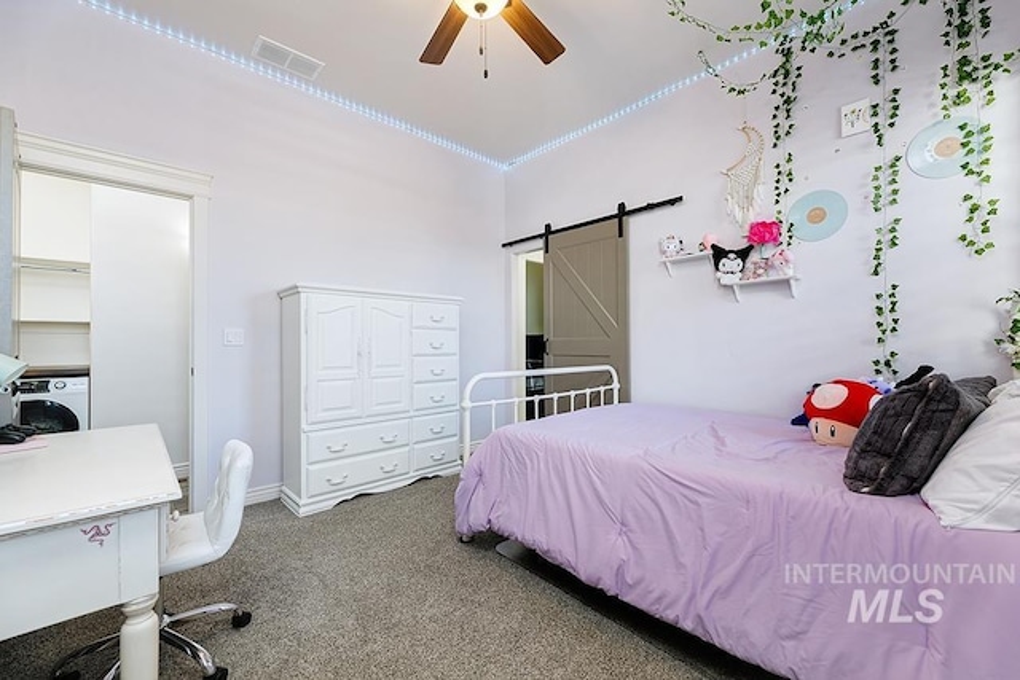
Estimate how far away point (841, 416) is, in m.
1.72
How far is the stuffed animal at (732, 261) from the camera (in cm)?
265.6
